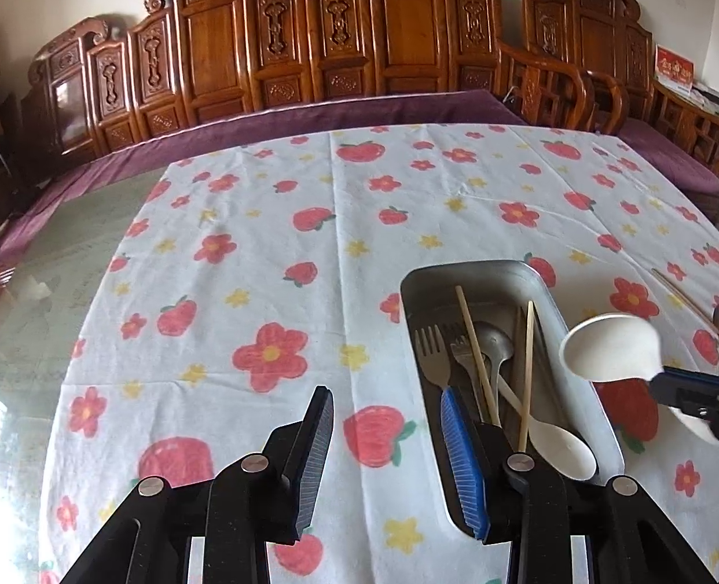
measured depth of the spot at <631, 195> - 45.5 centimetres
measured depth of the spot at <307, 91> - 111.0 centimetres
measured depth of the spot at <274, 104> - 113.2 centimetres
